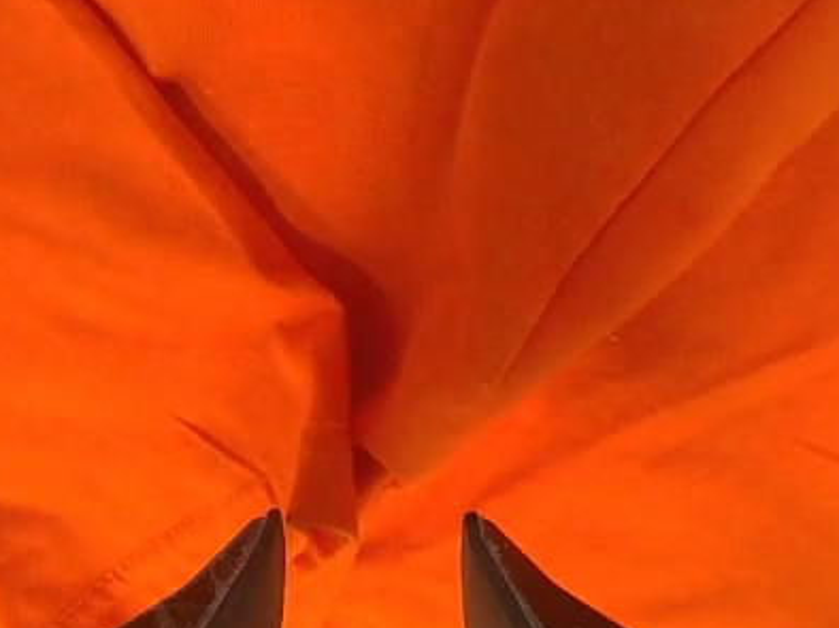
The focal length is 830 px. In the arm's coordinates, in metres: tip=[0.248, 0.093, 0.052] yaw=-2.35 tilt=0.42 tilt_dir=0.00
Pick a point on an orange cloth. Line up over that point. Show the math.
Orange cloth: pixel (133, 226)
Going straight down, the gripper lands at: (408, 458)
Gap right in the image ≈ -0.062 m
Gap up in the image ≈ 0.040 m
Image right, in the arm's axes = (cos(yaw), sin(yaw)) = (cos(-2.35), sin(-2.35)) = (-0.703, -0.711)
Image up, in the arm's axes = (-sin(yaw), cos(yaw)) = (0.711, -0.703)
Move = gap right · image right + gap up · image up = -0.062 · (-0.703, -0.711) + 0.040 · (0.711, -0.703) = (0.072, 0.016) m
Goal = tip + move = (0.248, 0.093) + (0.072, 0.016) = (0.320, 0.109) m
Distance to move = √(0.072² + 0.016²) = 0.074 m
Lined up before moving (within 0.02 m)? 0.074 ≥ 0.02, so no
